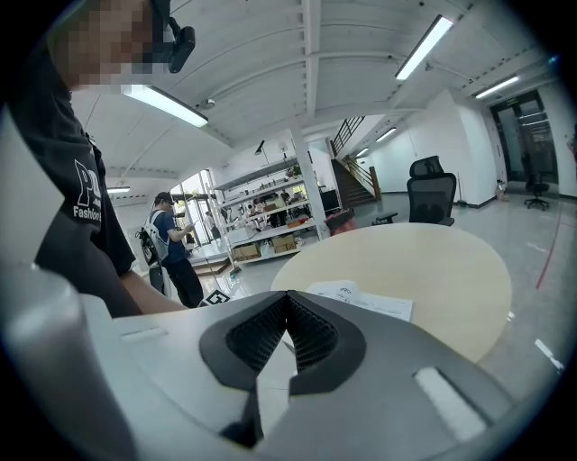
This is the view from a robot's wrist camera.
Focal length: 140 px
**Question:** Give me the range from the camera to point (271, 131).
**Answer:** About 2.66 m.

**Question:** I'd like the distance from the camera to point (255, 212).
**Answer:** Somewhere near 2.84 m.

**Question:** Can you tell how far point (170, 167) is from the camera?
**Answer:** That's 2.68 m.

